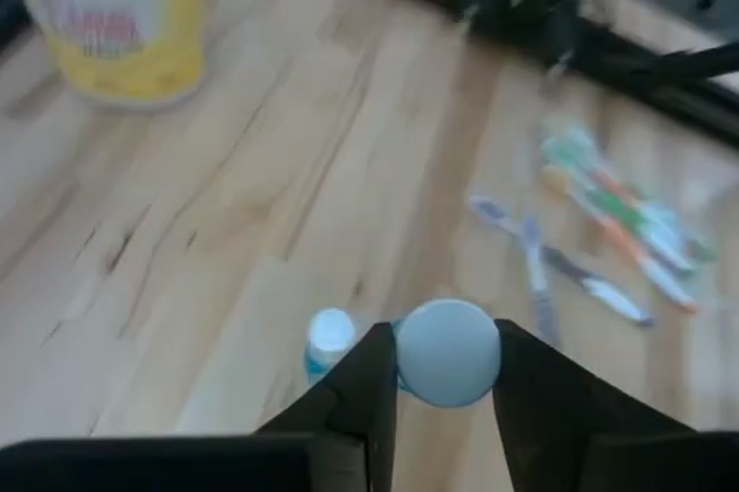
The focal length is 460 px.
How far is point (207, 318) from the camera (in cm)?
29.5
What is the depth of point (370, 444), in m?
0.061
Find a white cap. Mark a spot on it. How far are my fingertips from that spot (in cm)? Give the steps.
Where the fingertips would meet: pixel (446, 339), depth ≈ 11.0 cm
White cap: pixel (331, 333), depth ≈ 22.0 cm
Ahead = object depth - fingertip depth = 22.0 - 11.0 = 11.0 cm
Right of the fingertips ≈ -4.5 cm
Down from the fingertips ≈ 1.7 cm
Straight-line distance = sqrt(ahead^2 + right^2 + down^2) = sqrt(11.0^2 + (-4.5)^2 + 1.7^2) = 12.0 cm
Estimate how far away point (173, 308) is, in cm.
29.1
